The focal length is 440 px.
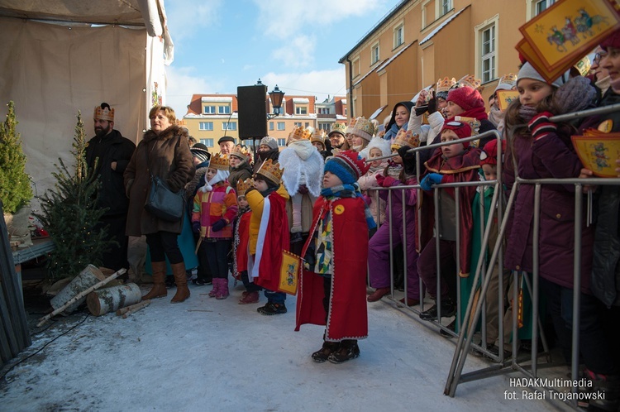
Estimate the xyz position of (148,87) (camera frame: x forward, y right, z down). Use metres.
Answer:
(6.20, -2.28, -1.67)

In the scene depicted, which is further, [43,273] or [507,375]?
[43,273]

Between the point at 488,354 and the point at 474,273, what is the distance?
1.94 feet

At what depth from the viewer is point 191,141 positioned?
6.46 metres

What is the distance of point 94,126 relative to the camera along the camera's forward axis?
5.70 metres

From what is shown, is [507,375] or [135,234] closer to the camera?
[507,375]

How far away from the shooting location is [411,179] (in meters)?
4.14

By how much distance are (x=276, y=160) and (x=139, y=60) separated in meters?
2.72

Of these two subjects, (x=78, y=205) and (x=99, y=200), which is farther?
(x=99, y=200)

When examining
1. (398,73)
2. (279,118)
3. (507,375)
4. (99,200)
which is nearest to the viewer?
(507,375)

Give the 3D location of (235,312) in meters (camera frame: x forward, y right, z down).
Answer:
(4.38, -0.75, 1.06)

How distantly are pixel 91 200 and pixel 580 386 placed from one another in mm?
4719

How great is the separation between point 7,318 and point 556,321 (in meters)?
3.63

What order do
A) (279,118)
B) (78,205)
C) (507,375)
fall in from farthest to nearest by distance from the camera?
1. (279,118)
2. (78,205)
3. (507,375)

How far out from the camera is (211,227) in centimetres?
499

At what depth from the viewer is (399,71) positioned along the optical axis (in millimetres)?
22453

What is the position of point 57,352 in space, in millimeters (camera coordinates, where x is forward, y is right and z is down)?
(3342, -1918, 1114)

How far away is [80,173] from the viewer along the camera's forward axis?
186 inches

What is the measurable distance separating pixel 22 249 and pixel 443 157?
376cm

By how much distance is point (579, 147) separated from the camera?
6.79ft

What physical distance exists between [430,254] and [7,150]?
3748 millimetres

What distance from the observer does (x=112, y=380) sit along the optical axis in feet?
9.39

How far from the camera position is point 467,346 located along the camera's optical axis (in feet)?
8.09
